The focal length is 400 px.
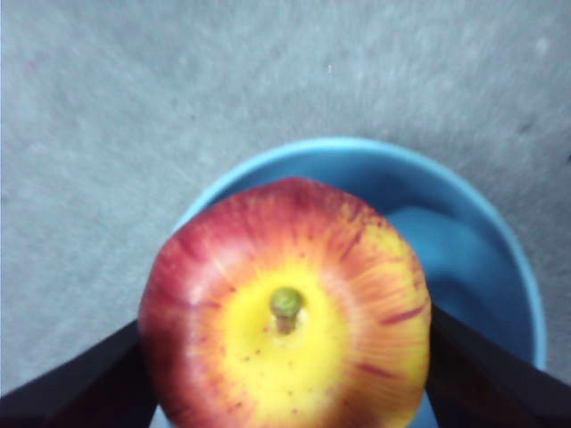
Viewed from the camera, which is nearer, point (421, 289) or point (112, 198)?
point (421, 289)

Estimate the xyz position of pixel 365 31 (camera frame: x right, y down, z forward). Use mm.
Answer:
(35, -88, 197)

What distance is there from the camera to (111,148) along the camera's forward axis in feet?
0.638

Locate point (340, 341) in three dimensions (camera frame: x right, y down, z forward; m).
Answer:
(0.010, 0.026, 0.083)

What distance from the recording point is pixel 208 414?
0.084m

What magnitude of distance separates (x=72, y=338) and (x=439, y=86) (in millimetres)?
205

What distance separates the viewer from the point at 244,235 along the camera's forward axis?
0.281ft

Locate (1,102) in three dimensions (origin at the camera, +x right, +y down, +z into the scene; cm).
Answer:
(-14.6, -5.5, 20.1)

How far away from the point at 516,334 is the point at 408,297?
0.061 m

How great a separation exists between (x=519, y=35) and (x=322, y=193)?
6.45 inches

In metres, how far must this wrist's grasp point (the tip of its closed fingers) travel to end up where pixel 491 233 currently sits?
0.065

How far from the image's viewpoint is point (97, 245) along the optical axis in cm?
18.8

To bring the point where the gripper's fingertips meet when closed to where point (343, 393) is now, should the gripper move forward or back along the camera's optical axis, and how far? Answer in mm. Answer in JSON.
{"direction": "back", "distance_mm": 41}

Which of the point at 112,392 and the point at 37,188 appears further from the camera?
the point at 37,188

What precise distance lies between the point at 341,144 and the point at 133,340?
8.4 cm

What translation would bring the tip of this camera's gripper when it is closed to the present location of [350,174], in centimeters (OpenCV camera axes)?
(2.1, -4.4, 2.8)

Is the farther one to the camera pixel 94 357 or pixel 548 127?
pixel 548 127

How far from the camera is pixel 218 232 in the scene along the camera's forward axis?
8.7 centimetres

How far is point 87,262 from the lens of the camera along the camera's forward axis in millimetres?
187

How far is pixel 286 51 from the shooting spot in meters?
0.197

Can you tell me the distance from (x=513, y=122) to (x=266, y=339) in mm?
162

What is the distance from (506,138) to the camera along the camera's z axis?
0.608 feet

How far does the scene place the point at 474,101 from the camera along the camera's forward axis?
18.8 centimetres

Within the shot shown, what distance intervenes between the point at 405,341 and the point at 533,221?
0.420 ft

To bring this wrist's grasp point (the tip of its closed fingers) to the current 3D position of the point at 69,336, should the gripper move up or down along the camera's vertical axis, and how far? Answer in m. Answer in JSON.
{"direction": "down", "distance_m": 0.026}
